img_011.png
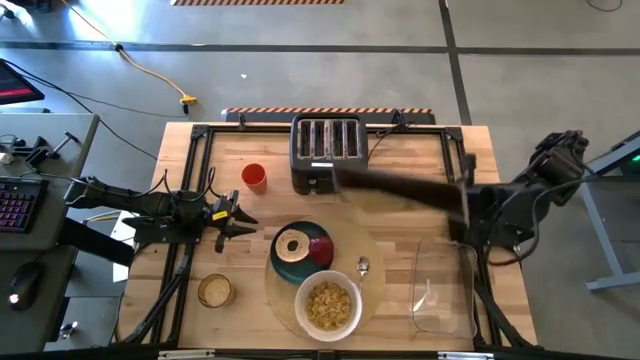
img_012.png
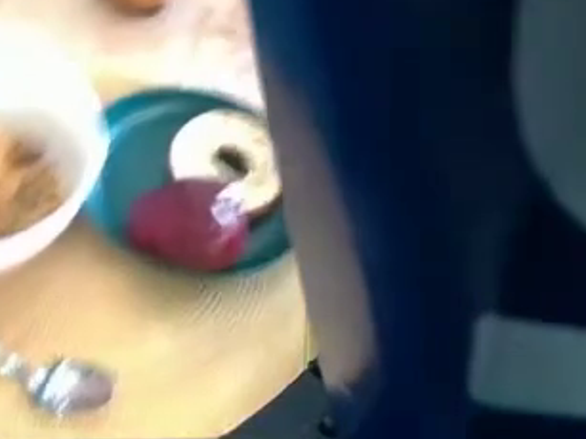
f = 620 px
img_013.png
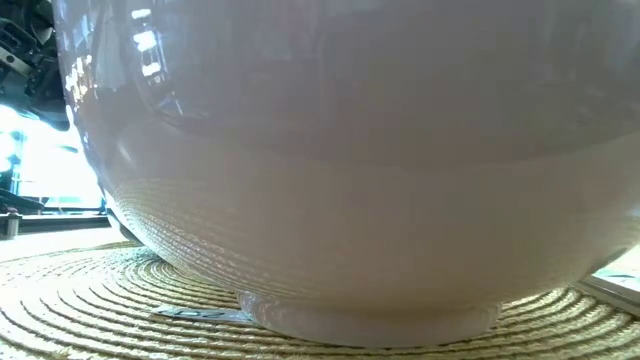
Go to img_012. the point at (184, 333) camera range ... 0.491 meters
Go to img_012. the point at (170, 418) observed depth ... 0.452 meters
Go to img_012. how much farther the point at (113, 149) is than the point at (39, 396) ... 0.117 meters
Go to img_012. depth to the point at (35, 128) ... 0.497 meters
